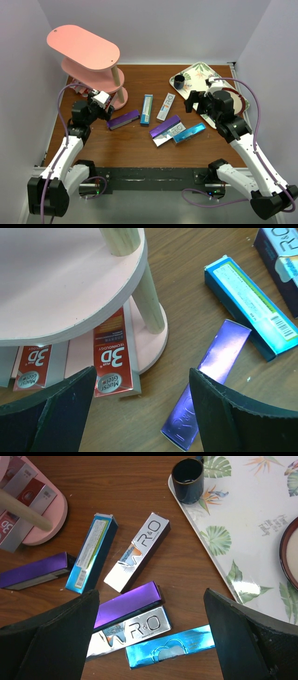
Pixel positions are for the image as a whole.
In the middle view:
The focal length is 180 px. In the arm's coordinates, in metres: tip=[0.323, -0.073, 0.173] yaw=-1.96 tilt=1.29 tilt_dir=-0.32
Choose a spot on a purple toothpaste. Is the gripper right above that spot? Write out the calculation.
Purple toothpaste: at (214, 368)
Going straight down, the gripper lands at: (168, 398)
Error right in the picture ≈ 0.071 m
Error up in the picture ≈ 0.031 m
Picture right, in the arm's axes = (cos(yaw), sin(yaw)) = (cos(-1.96), sin(-1.96)) = (-0.379, -0.925)
Picture up, in the arm's axes = (-sin(yaw), cos(yaw)) = (0.925, -0.379)
Move = error right · picture right + error up · picture up = 0.071 · (-0.379, -0.925) + 0.031 · (0.925, -0.379) = (0.002, -0.077) m
Target = tip + move = (0.323, -0.073) + (0.002, -0.077) = (0.325, -0.150) m
Length of the move = √(0.002² + (-0.077)²) = 0.077 m
Lined up (within 0.02 m)? 0.077 ≥ 0.02, so no
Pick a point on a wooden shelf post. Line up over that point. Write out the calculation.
Wooden shelf post: at (149, 294)
Going straight down, the gripper lands at: (168, 398)
Error right in the picture ≈ -0.001 m
Error up in the picture ≈ 0.101 m
Picture right, in the arm's axes = (cos(yaw), sin(yaw)) = (cos(-1.96), sin(-1.96)) = (-0.379, -0.925)
Picture up, in the arm's axes = (-sin(yaw), cos(yaw)) = (0.925, -0.379)
Move = error right · picture right + error up · picture up = -0.001 · (-0.379, -0.925) + 0.101 · (0.925, -0.379) = (0.094, -0.037) m
Target = tip + move = (0.323, -0.073) + (0.094, -0.037) = (0.417, -0.110) m
Length of the move = √(0.094² + (-0.037)²) = 0.101 m
Lined up to begin with (within 0.02 m)? 0.101 ≥ 0.02, so no
